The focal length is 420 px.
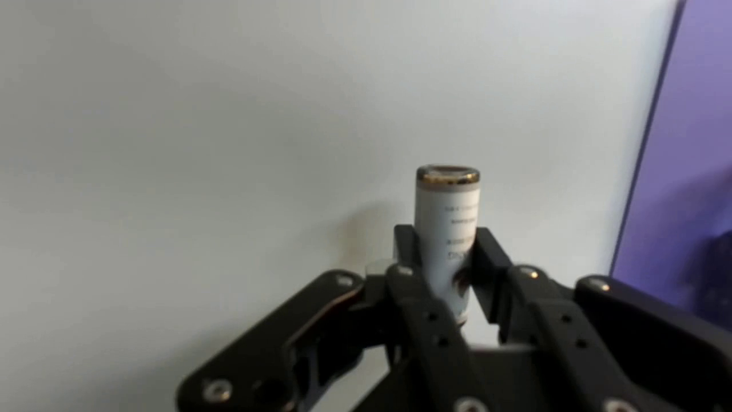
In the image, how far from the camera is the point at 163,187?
0.190m

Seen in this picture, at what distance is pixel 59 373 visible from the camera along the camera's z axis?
0.205 meters

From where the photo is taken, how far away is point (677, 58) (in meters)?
0.191

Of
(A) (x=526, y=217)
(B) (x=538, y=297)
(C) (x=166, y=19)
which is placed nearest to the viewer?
(B) (x=538, y=297)

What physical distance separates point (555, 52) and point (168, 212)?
18.9 centimetres

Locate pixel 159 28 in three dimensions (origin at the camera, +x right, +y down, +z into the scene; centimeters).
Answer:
(-8.8, -7.6, 17.8)

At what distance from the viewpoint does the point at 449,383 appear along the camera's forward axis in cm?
7.5

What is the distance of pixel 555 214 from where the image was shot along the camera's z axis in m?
0.203

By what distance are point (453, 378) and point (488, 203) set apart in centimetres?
13.5

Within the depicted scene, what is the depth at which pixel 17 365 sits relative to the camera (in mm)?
203

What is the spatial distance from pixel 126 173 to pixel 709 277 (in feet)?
0.937

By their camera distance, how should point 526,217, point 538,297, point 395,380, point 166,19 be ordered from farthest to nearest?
point 526,217 > point 166,19 > point 538,297 > point 395,380

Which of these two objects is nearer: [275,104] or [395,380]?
[395,380]

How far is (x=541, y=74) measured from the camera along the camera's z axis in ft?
0.623

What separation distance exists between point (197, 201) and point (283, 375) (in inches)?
5.00

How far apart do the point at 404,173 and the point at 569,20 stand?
99 millimetres

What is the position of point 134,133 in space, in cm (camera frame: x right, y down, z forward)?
(-10.3, -3.3, 18.5)

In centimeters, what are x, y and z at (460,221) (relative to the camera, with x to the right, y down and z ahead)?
(3.4, 0.5, 15.2)

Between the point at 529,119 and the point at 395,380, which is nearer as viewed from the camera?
the point at 395,380

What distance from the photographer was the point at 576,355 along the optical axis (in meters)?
0.085

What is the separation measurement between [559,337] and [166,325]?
0.591 ft

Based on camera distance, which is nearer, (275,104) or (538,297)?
(538,297)

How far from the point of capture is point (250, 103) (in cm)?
18.6
